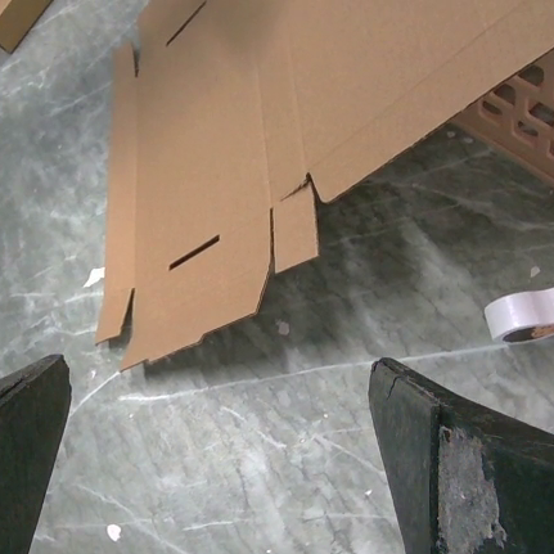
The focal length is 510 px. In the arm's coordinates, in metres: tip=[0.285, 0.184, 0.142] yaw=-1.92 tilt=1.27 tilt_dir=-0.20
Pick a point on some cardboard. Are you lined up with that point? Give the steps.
Cardboard: pixel (256, 106)
Spot straight below the gripper: (348, 418)
Gap right in the image ~ -0.029 m
Gap up in the image ~ 0.175 m
Image right, in the arm's axes = (cos(yaw), sin(yaw)) = (cos(-1.92), sin(-1.92)) = (-0.342, -0.940)
Image up, in the arm's axes = (-sin(yaw), cos(yaw)) = (0.940, -0.342)
Move = gap right * image right + gap up * image up = -0.029 * (-0.342, -0.940) + 0.175 * (0.940, -0.342) = (0.174, -0.033) m
New position = tip + move = (0.285, 0.184) + (0.174, -0.033) = (0.459, 0.151) m
Distance to move = sqrt(0.174**2 + (-0.033)**2) = 0.177 m
Lined up (within 0.02 m)? 0.177 >= 0.02, so no
